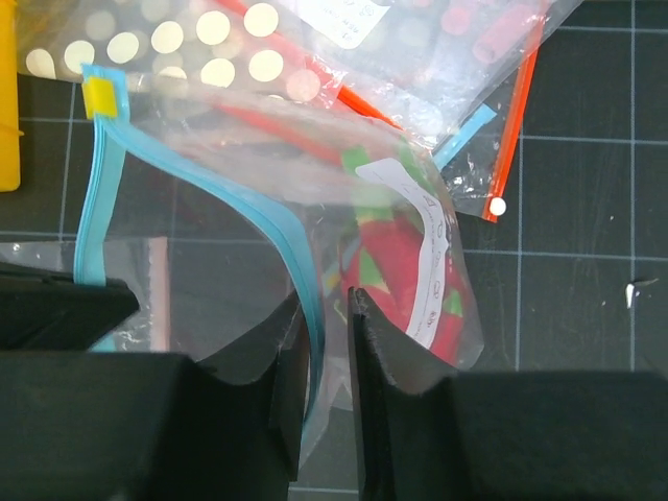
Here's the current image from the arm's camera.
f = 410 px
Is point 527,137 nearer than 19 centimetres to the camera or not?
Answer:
No.
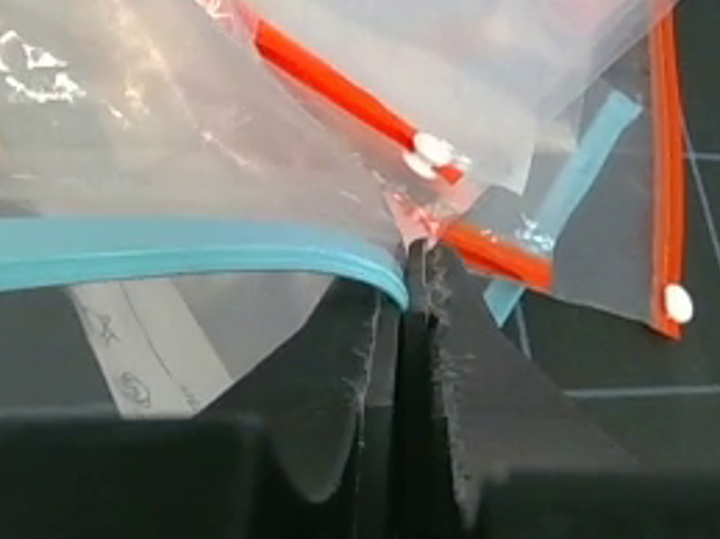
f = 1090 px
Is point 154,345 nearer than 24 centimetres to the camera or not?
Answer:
No.
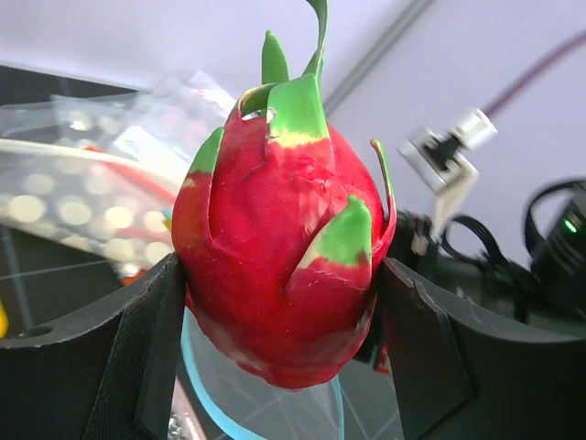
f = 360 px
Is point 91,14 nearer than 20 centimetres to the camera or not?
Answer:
No.
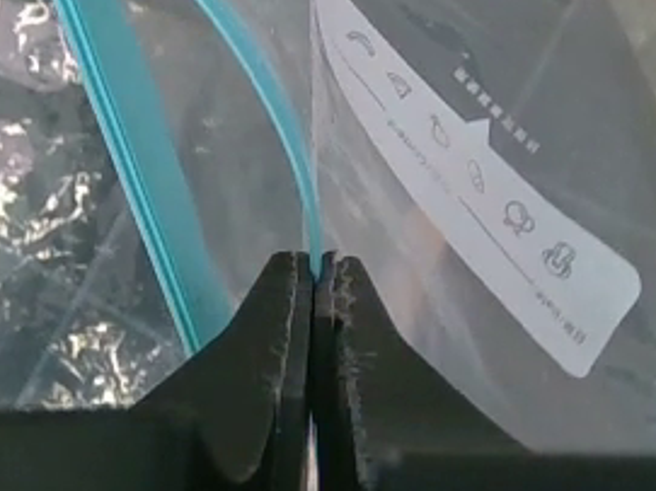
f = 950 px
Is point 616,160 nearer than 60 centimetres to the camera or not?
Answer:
Yes.
